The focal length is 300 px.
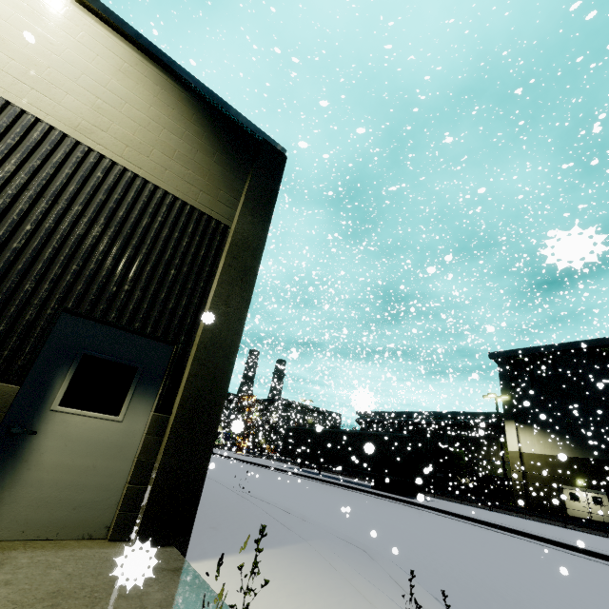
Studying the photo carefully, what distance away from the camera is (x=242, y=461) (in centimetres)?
2988

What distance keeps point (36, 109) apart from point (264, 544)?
761 centimetres

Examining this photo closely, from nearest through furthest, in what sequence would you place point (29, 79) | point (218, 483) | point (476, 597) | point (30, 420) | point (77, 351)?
point (30, 420) < point (77, 351) < point (29, 79) < point (476, 597) < point (218, 483)

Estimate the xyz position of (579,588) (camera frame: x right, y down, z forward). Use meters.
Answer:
(6.14, 6.33, 6.79)

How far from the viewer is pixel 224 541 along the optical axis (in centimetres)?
499

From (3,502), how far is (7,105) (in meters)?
5.01

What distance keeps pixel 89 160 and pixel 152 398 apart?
3722 millimetres

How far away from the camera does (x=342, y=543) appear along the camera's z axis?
20.0 ft

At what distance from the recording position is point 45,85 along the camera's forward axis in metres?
4.52

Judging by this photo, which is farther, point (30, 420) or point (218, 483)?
point (218, 483)

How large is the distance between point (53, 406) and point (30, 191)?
2843 millimetres

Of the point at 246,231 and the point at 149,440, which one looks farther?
the point at 246,231

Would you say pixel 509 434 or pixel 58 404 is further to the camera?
pixel 509 434

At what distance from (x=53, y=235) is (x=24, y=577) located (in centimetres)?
373

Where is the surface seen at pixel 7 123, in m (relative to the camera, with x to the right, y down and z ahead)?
(-4.01, -2.44, 4.10)

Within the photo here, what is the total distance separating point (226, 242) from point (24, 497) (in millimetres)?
4419

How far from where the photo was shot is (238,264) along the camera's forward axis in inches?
220

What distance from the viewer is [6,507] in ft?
10.9

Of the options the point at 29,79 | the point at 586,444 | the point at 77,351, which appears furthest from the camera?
the point at 586,444

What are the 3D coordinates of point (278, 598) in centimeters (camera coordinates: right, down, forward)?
(-29, 329, 341)

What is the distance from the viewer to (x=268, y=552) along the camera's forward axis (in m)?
4.85

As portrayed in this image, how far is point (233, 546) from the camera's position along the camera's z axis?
15.9 feet

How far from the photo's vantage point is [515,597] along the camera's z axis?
5582mm
